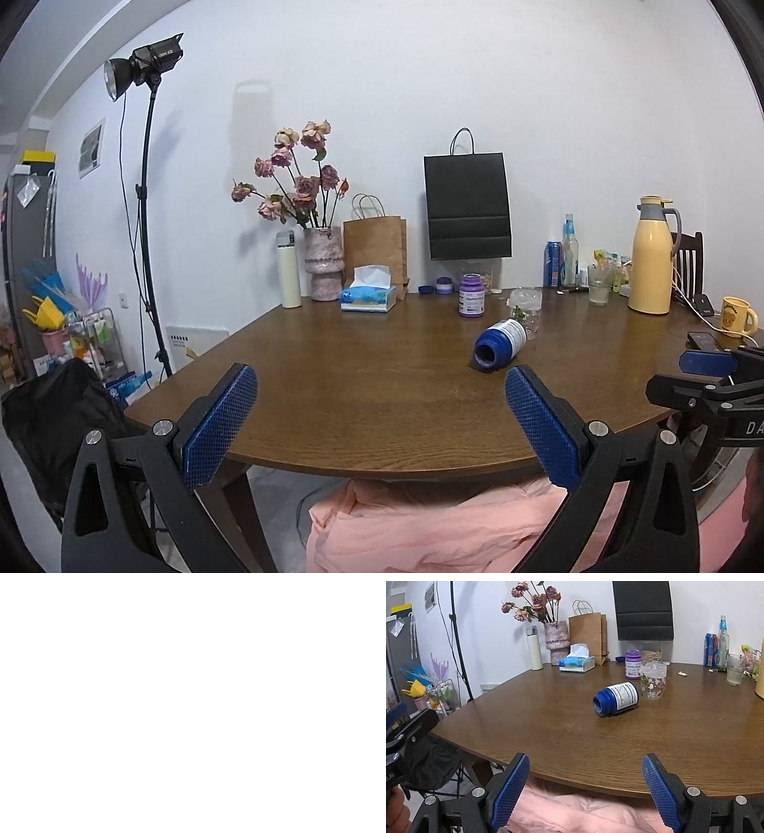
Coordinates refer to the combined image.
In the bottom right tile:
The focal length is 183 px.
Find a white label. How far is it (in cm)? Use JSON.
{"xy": [619, 698], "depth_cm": 39.5}
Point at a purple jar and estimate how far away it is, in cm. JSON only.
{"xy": [633, 664], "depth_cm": 62.0}
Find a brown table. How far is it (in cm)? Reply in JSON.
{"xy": [678, 736], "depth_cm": 32.1}
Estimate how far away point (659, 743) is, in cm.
31.1
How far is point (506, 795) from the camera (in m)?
0.074
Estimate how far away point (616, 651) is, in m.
0.943
